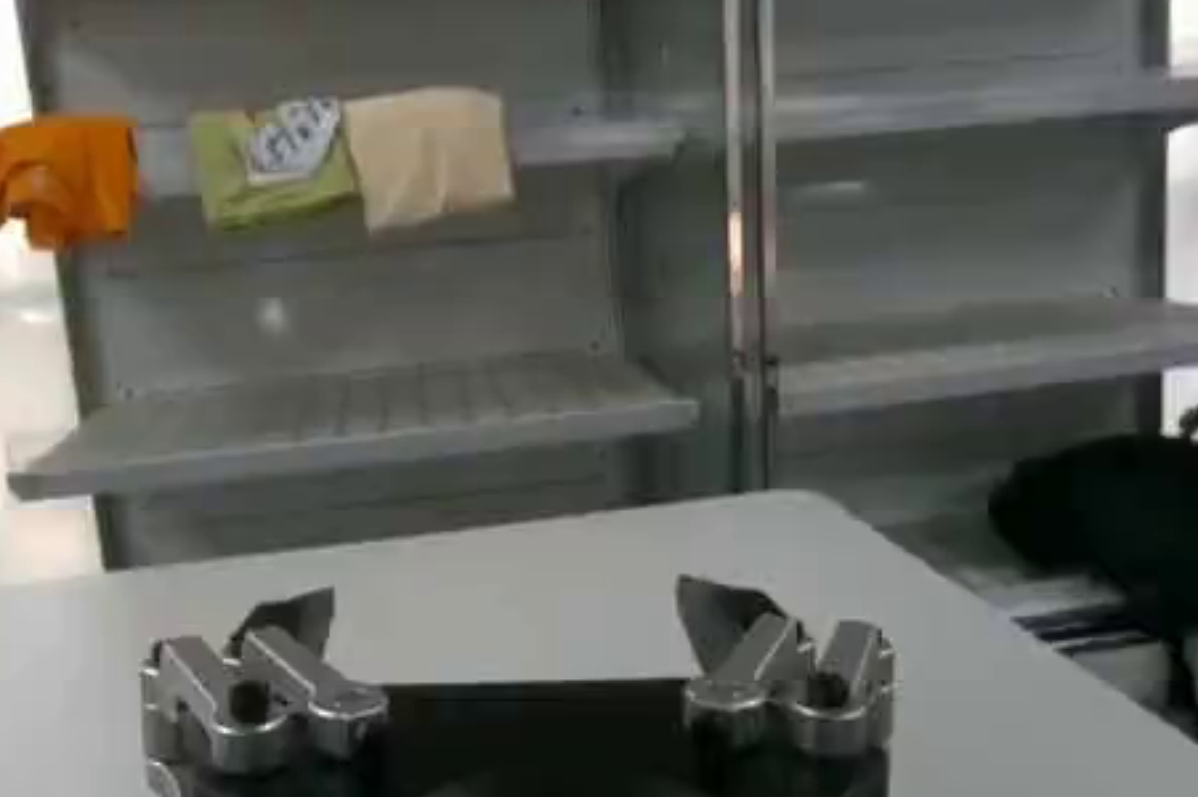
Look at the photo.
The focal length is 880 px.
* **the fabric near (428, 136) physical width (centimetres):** 18.4
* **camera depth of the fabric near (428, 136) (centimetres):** 108.4
